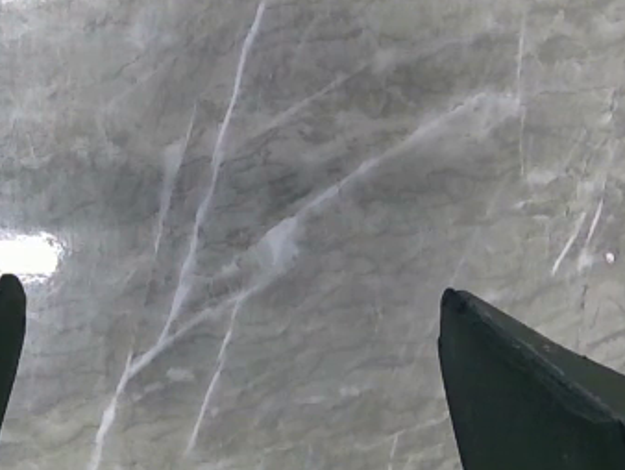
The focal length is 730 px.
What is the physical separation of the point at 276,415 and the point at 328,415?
0.019 metres

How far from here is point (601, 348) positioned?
277 mm

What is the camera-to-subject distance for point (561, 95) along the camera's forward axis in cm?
24.4

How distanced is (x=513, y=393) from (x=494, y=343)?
11mm

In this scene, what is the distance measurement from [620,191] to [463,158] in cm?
6.1

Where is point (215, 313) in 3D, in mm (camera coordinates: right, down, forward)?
(-32, 26, 238)

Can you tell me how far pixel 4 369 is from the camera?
136mm

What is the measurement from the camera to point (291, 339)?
0.811 ft

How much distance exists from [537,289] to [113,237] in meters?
0.148

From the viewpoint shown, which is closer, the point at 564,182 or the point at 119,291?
the point at 119,291

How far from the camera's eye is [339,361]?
0.832 ft

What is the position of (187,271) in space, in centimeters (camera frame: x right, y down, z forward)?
(-4.0, 1.2, 23.2)

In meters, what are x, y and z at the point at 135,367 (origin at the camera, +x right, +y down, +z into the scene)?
(-0.059, 0.044, 0.237)

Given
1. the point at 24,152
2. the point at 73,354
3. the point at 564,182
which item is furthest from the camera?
the point at 564,182

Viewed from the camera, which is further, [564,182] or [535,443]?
[564,182]

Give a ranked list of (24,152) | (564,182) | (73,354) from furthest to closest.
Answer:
(564,182) > (73,354) > (24,152)

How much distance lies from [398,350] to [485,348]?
0.137m

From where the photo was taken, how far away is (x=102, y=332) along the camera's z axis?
0.231 metres

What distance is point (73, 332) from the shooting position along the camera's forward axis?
229 mm

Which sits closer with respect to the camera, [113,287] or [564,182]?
[113,287]

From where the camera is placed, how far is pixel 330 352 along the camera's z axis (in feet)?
0.827

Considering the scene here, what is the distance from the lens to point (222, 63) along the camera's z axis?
0.707ft

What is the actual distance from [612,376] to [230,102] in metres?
0.148
